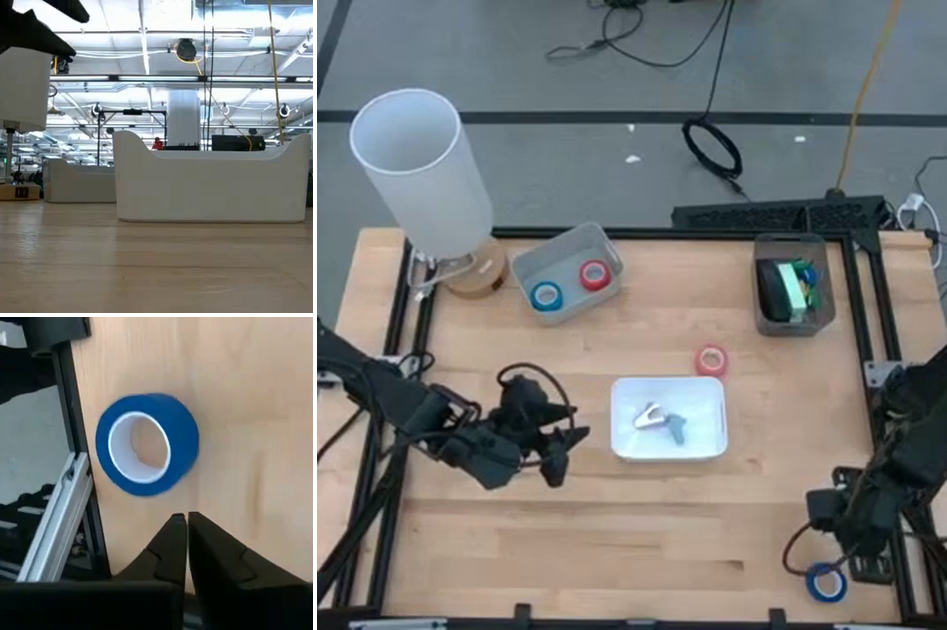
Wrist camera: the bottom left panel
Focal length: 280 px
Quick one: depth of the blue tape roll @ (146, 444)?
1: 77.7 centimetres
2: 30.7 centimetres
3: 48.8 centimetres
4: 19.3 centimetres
4
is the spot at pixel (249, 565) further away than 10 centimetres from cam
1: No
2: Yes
1
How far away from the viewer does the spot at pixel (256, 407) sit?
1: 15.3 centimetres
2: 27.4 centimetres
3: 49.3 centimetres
1
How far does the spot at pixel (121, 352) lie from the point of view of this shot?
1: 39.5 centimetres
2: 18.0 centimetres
2
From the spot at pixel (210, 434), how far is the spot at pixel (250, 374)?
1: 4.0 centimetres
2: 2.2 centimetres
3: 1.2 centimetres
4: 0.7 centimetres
1
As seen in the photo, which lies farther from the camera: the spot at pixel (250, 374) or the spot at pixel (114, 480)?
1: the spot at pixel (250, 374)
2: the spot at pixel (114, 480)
2
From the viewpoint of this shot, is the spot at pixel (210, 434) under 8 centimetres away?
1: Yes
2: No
2
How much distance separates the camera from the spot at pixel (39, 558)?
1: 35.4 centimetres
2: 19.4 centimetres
2
